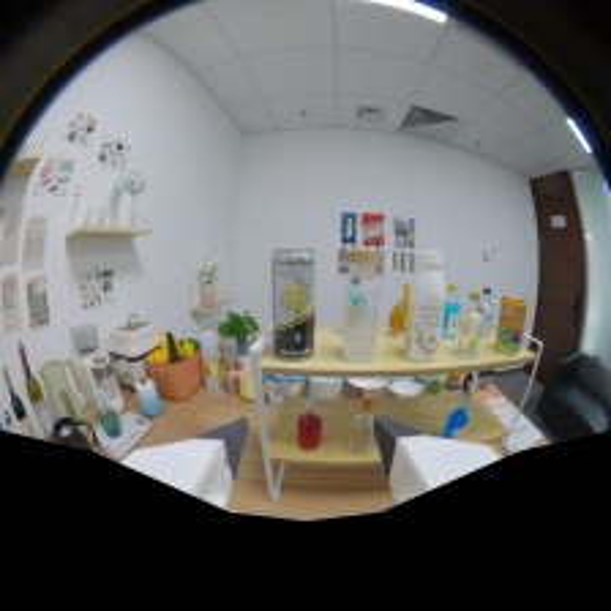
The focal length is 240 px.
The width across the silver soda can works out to 4.7 cm.
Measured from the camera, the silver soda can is 28.1 cm away.
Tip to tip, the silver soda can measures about 13.7 cm.
